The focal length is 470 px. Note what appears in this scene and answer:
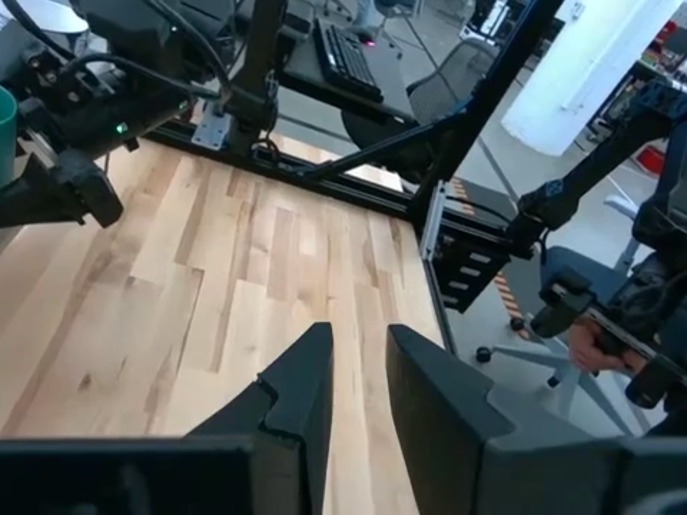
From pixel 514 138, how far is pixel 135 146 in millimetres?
4619

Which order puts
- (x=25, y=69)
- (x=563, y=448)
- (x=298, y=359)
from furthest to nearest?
(x=25, y=69) > (x=298, y=359) > (x=563, y=448)

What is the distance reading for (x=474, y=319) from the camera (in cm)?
212.0

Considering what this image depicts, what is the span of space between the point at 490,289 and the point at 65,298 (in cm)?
213.2

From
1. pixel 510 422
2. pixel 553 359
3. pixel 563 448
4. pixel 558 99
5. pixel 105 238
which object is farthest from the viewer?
pixel 558 99

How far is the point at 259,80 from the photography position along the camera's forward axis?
0.716 meters

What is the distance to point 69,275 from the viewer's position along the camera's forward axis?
1.712 ft

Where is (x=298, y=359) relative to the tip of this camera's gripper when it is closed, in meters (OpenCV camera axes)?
(-0.012, -0.002, -0.026)

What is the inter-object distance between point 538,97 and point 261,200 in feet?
13.543

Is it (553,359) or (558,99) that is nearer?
(553,359)

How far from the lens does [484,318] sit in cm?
215.7

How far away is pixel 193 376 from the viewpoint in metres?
0.492

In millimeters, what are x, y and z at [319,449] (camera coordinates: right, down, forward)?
(-4, 29, 70)

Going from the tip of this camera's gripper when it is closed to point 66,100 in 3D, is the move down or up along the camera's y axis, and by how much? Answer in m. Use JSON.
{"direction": "up", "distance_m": 0.135}

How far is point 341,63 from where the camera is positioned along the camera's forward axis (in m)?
1.196

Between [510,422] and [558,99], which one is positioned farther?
[558,99]

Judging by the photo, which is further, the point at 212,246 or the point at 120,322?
the point at 212,246

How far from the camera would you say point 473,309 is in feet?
7.127

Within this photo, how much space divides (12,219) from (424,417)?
0.358 metres

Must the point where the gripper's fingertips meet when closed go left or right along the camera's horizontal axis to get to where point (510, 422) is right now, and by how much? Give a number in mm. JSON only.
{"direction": "right", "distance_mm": 18}

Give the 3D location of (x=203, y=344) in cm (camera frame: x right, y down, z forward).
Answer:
(-16.2, 10.0, 52.9)

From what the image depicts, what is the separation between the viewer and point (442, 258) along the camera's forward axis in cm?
98.1

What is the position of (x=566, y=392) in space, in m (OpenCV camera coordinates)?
(0.869, 0.531, 1.850)

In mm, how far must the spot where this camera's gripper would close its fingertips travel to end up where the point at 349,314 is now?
557

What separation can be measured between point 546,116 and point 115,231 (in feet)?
14.401

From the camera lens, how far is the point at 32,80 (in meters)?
0.307

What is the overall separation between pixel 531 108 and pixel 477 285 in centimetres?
381.5
